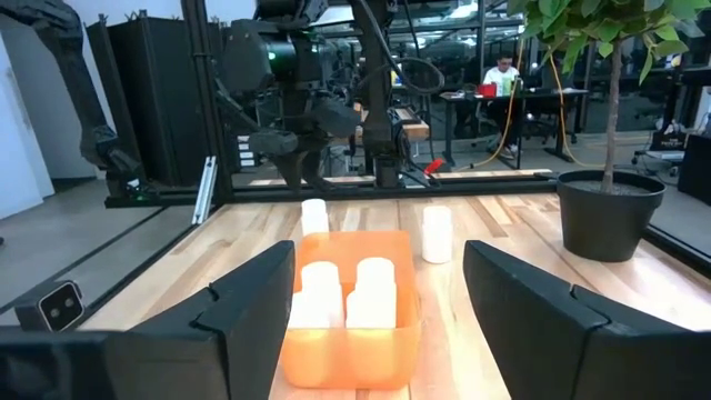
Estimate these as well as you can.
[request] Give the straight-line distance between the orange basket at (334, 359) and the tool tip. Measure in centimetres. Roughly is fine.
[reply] The gap is 21cm.
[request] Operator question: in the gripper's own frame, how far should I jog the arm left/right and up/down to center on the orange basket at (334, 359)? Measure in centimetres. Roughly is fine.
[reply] Move the gripper 3cm left and 16cm down.
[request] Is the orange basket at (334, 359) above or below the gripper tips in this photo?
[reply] In the photo, the orange basket at (334, 359) is below the gripper tips.
